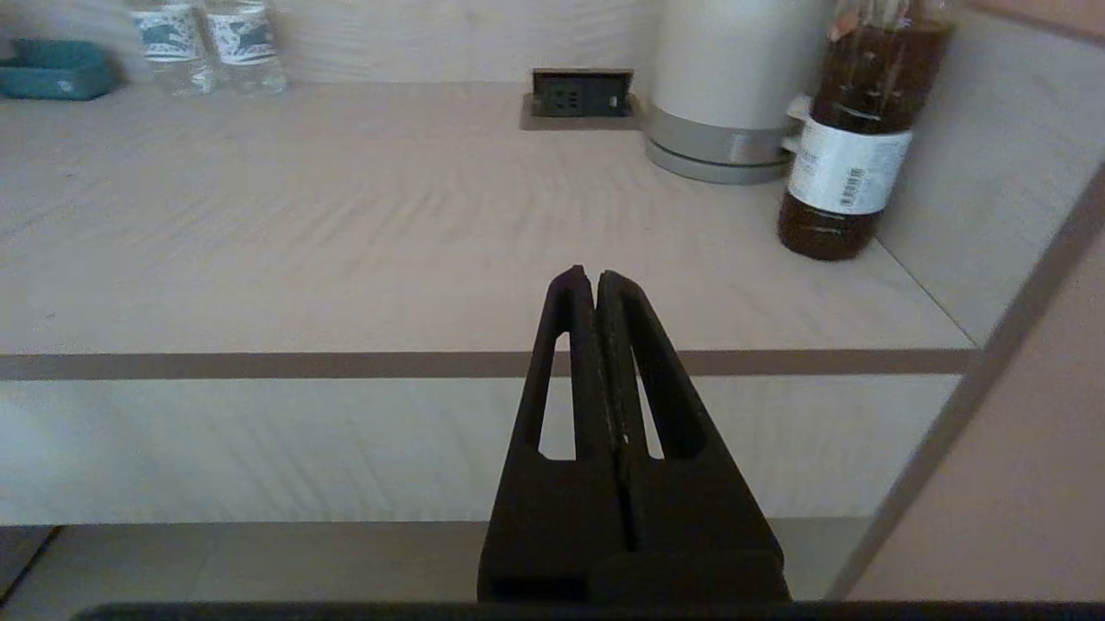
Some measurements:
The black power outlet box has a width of 5.2 cm.
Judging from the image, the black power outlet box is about 10.3 cm long.
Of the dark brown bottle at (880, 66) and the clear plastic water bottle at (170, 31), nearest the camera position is the dark brown bottle.
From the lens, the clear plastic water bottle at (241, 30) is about 61.4 cm away.
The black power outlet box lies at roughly 60.3 cm from the camera.
